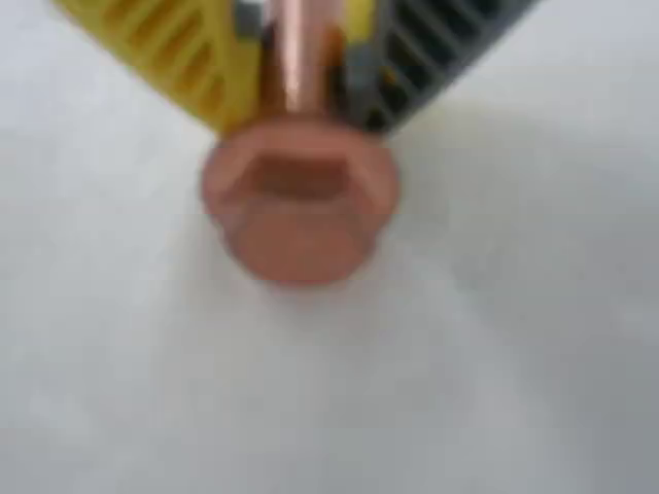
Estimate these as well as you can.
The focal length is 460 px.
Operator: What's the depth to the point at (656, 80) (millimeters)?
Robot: Looking through the camera, the point at (656, 80) is about 119 millimeters away.
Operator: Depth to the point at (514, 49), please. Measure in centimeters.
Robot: The distance between the lens and the point at (514, 49) is 11.4 centimeters.
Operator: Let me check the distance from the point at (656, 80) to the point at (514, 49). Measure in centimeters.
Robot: The Euclidean distance from the point at (656, 80) to the point at (514, 49) measures 3.9 centimeters.
